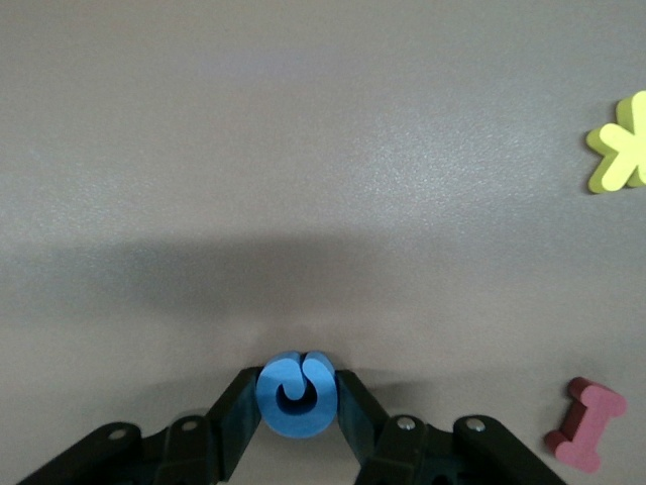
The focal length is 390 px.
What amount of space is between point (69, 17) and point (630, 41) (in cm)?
20.8

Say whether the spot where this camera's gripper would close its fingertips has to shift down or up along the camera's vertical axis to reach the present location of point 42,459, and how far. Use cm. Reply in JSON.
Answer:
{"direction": "down", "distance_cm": 2.8}

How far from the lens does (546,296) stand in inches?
5.84

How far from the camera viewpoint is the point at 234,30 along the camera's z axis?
0.145m

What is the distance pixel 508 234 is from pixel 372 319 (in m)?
0.060

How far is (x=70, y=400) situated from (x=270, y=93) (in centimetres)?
14.5

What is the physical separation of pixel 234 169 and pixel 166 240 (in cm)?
3.9

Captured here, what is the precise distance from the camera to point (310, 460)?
0.507 ft

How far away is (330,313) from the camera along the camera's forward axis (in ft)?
0.495

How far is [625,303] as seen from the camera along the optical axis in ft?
0.484

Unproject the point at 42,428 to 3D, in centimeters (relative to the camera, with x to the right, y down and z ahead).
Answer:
(-11.4, 7.5, 15.7)

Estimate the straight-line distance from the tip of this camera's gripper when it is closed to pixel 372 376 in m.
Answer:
0.033

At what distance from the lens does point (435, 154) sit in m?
0.146

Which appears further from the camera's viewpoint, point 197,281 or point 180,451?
point 197,281

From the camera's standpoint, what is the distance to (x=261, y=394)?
14.3 centimetres

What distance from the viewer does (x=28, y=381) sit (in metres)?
0.156

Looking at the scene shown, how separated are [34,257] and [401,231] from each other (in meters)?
0.144

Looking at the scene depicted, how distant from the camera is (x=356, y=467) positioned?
89 millimetres

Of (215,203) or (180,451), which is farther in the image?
(215,203)

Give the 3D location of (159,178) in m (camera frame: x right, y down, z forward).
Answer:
(-0.064, -0.025, 0.149)

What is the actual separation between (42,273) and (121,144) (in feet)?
0.197

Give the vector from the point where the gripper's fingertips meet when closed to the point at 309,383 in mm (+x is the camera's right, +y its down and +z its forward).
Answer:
(5, -6, -14)

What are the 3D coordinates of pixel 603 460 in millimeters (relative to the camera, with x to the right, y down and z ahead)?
(109, 85, 152)

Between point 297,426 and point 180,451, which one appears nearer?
point 180,451

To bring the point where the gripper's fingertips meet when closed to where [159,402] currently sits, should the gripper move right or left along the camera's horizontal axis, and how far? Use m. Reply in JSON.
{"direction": "left", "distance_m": 0.055}
